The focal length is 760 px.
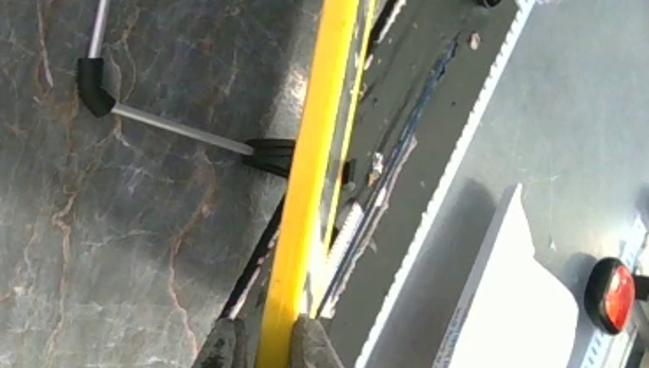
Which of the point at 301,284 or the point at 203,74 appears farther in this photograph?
the point at 203,74

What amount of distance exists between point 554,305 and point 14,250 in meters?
0.487

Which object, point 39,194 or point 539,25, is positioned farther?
point 539,25

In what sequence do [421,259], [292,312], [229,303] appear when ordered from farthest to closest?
[421,259] > [229,303] > [292,312]

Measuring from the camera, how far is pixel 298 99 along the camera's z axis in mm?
426

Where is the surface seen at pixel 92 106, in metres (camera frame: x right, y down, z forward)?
(-0.101, -0.033, 0.327)

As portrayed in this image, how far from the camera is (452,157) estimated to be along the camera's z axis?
549 mm

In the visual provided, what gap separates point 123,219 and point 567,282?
0.495 metres

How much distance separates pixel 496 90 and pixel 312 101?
0.472m

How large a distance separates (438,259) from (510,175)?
114mm

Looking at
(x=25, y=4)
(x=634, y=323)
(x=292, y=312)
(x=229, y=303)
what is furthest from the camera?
(x=634, y=323)

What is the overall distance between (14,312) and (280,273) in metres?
0.218

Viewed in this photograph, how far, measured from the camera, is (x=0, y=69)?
11.69 inches

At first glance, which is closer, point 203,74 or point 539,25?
point 203,74

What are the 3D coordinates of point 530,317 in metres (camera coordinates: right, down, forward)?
(0.168, 0.110, 0.628)

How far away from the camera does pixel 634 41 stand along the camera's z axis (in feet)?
2.547

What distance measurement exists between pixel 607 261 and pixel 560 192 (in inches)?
4.49

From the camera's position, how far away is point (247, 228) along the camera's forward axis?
0.407 meters

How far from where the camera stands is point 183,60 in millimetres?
364

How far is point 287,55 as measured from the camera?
41.8 cm

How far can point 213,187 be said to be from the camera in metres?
0.387

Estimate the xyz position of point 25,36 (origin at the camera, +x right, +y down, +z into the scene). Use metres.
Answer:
(-0.121, -0.059, 0.303)

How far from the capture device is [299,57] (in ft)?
1.391
